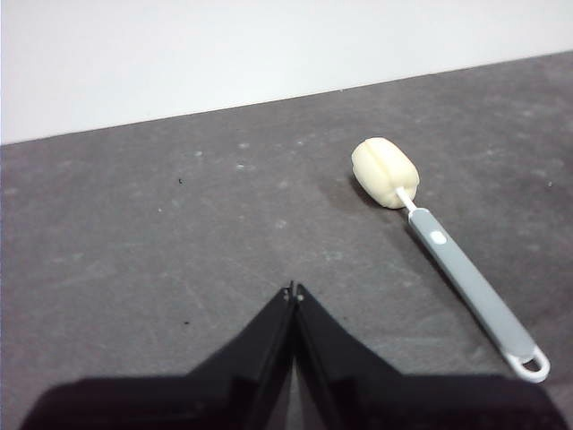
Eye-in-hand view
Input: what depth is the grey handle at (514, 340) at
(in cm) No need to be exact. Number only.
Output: 25
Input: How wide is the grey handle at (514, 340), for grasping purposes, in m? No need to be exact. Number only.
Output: 0.02
